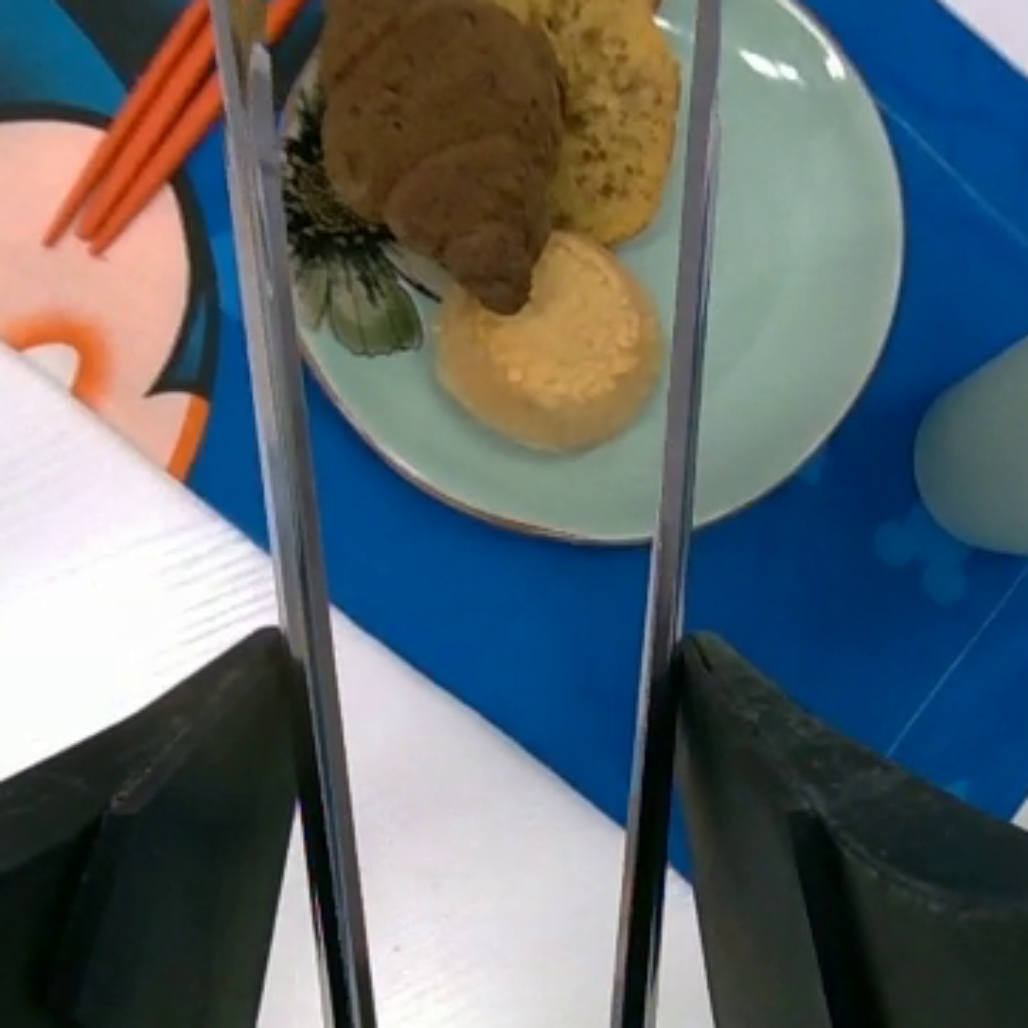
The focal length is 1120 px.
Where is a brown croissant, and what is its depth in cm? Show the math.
Pixel: (441, 83)
Opposite edges: (383, 223), (493, 4)
Span in the image = sqrt((493 - 383)^2 + (223 - 4)^2) = 245 px
Real span ≈ 6.4 cm
Depth = focal length * real span / span in the image = 1120 * 6.4 / 245 = 29.3 cm
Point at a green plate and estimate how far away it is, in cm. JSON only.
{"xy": [805, 208], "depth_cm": 36.0}
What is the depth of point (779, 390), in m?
0.353
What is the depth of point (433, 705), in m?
0.349
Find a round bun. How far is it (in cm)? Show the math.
Pixel: (560, 373)
Opposite edges: (459, 402), (651, 298)
Span in the image = sqrt((651 - 459)^2 + (402 - 298)^2) = 218 px
Real span ≈ 6.3 cm
Depth = focal length * real span / span in the image = 1120 * 6.3 / 218 = 32.4 cm
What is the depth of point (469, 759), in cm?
35.0
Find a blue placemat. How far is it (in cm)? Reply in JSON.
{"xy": [952, 657], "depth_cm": 36.8}
